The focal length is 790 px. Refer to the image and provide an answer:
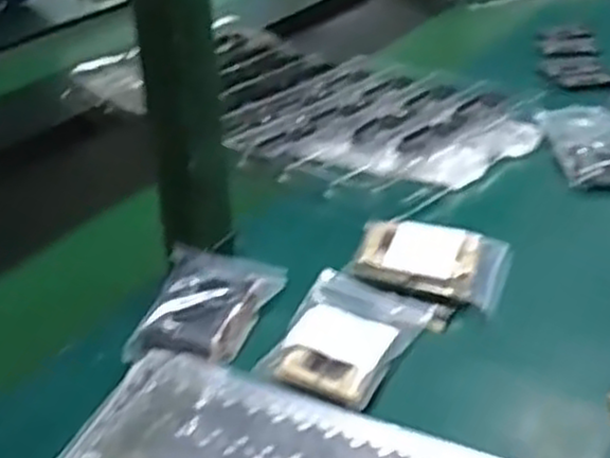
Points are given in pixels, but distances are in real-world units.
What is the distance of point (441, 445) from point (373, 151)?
1.268 feet

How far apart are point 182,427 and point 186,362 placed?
0.058 meters

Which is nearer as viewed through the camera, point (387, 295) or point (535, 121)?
point (387, 295)

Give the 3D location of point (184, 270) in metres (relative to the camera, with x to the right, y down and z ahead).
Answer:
(-0.092, 0.031, 0.599)

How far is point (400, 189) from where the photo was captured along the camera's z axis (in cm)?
72.5

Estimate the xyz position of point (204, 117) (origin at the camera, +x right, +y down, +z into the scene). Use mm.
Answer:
(-73, -81, 567)

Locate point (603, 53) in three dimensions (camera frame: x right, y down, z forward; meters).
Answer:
(0.398, -0.237, 1.079)

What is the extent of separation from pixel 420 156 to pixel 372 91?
172mm

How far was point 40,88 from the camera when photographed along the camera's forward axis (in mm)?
989

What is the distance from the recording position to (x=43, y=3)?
5.013 ft

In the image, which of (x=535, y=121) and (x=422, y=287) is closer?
(x=422, y=287)

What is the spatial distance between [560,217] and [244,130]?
342 millimetres

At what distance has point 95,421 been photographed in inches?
19.69

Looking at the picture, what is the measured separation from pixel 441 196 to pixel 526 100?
222 mm

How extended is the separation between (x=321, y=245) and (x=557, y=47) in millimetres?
571

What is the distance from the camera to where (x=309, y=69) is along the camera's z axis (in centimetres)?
102.1

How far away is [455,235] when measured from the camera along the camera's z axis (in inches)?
25.24

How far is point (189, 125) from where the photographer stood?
56.2 cm

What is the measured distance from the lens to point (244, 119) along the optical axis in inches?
35.00

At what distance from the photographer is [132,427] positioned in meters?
0.487
